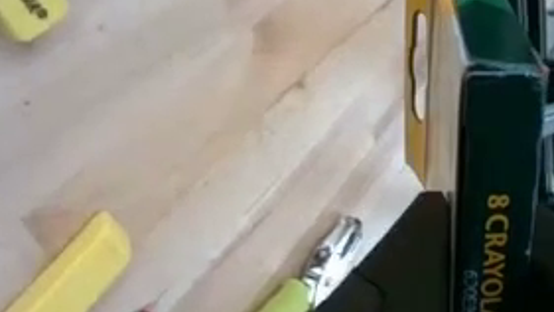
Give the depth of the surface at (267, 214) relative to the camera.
361 mm from the camera.

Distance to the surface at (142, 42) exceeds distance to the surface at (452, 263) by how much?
The gap is 195 mm.

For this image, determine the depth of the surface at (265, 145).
The surface at (265, 145) sits about 346 mm away.

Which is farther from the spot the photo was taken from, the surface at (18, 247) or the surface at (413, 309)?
The surface at (18, 247).

